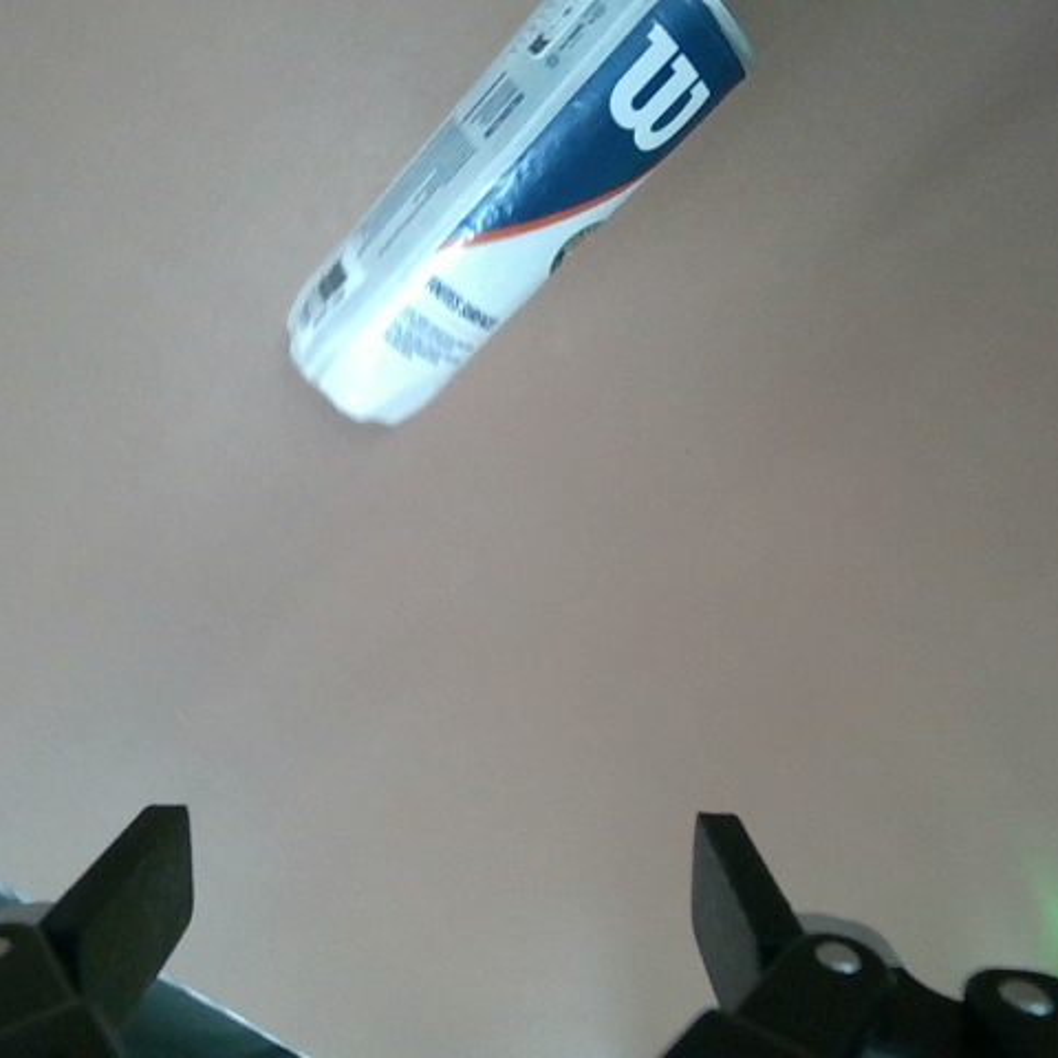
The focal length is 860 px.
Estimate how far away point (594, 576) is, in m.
0.485
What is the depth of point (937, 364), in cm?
41.0
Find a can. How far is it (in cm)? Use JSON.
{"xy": [602, 82], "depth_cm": 29.7}
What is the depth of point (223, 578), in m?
0.505
